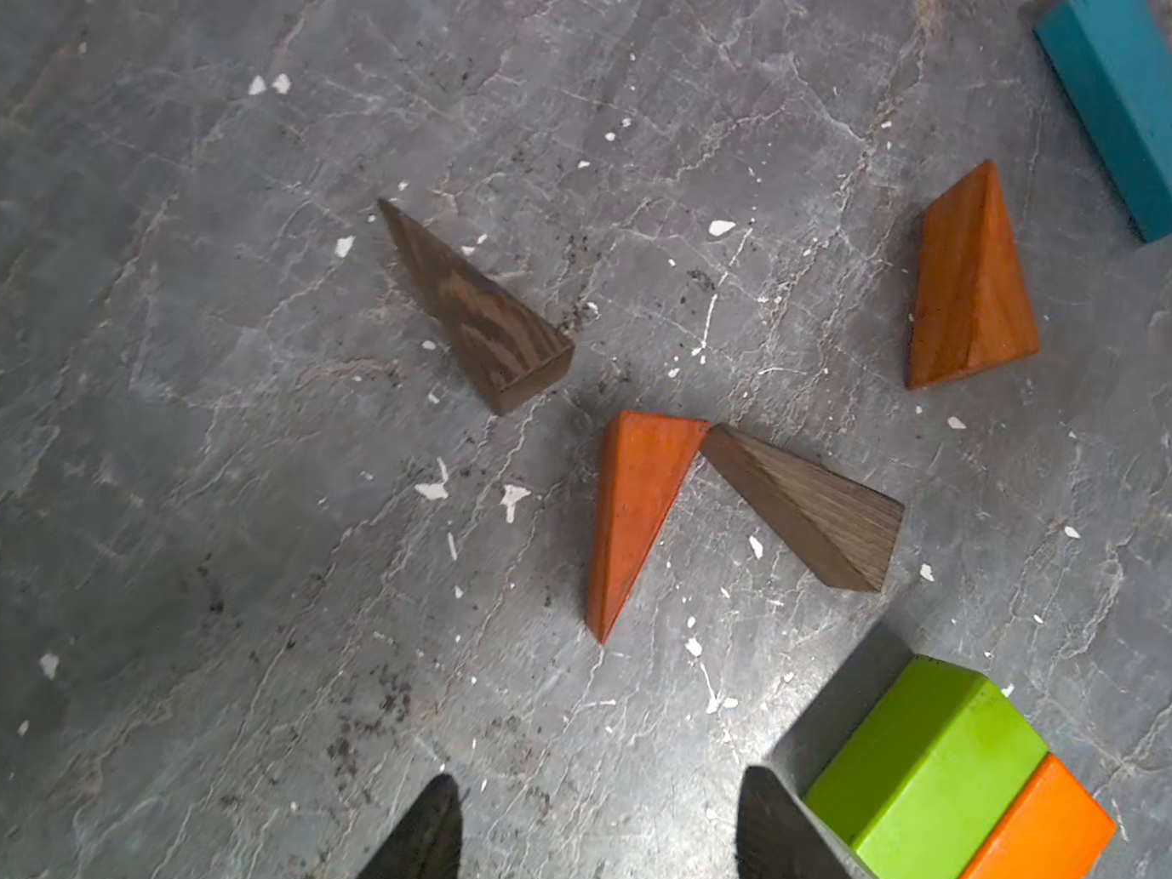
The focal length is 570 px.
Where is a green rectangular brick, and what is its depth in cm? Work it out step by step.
Pixel: (928, 774)
Endpoints: (862, 860), (998, 690)
Apparent size = sqrt((998 - 862)^2 + (860 - 690)^2) = 218 px
Real size ≈ 5.8 cm
Distance from the camera = focal length * real size / apparent size = 570 * 5.8 / 218 = 15.2 cm
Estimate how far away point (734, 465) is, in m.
0.167
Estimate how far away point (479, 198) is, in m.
0.178
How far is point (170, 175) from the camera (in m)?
0.165
